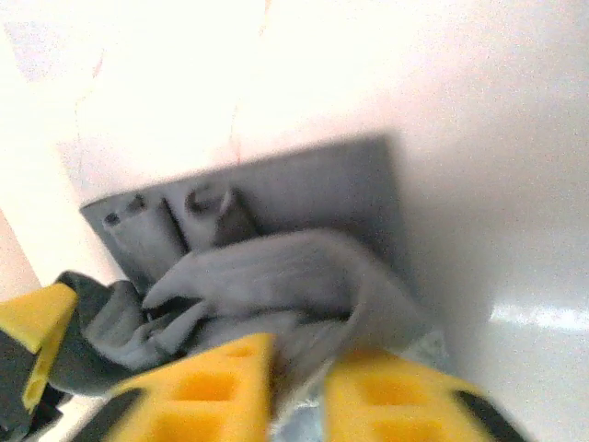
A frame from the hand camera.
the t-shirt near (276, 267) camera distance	5.0 in
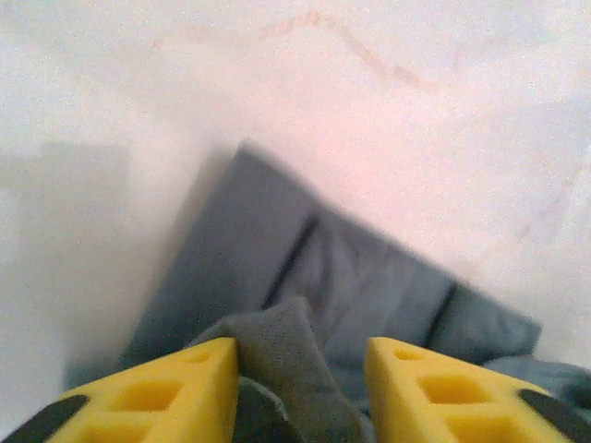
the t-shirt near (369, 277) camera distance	6.4 in
